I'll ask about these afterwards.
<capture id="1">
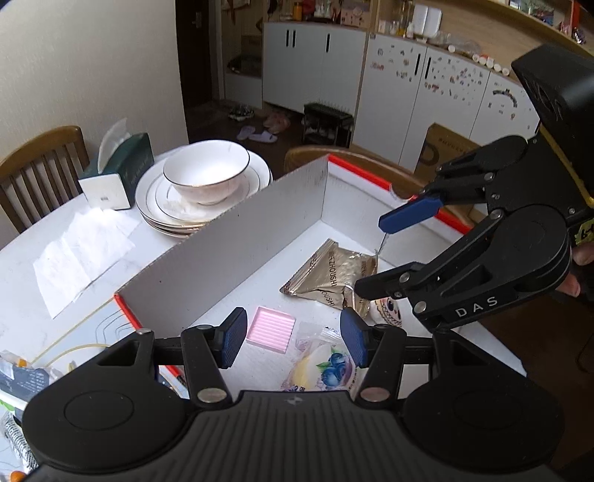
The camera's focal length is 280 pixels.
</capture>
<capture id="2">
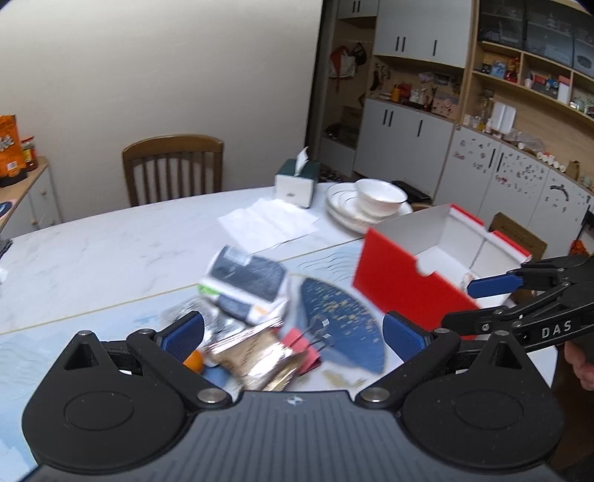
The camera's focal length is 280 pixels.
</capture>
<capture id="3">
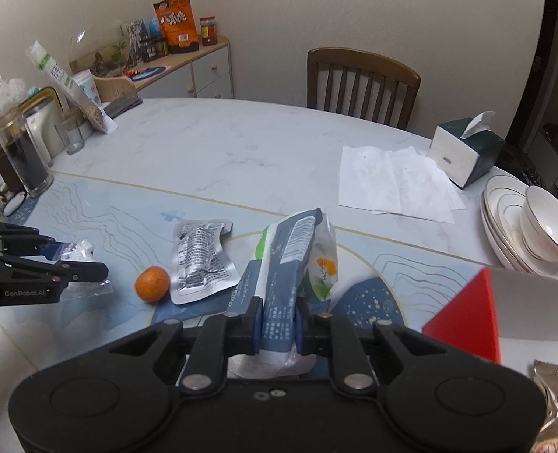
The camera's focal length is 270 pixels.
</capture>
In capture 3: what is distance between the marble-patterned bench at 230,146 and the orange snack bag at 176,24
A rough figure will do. About 82 cm.
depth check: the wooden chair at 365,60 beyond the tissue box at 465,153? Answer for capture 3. Yes.
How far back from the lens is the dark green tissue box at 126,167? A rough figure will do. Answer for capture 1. About 38 cm.
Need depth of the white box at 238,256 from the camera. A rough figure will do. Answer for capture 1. About 29 cm.
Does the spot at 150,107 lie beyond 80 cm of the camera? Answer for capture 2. Yes.
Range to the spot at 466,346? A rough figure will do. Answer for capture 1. About 8 cm.
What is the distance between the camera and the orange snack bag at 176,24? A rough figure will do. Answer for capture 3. About 80 cm.
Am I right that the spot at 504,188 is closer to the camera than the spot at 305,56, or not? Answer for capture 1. Yes.
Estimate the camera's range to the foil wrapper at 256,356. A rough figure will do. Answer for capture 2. About 27 cm.
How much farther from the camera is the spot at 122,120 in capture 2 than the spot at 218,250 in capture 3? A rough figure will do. 65 cm.
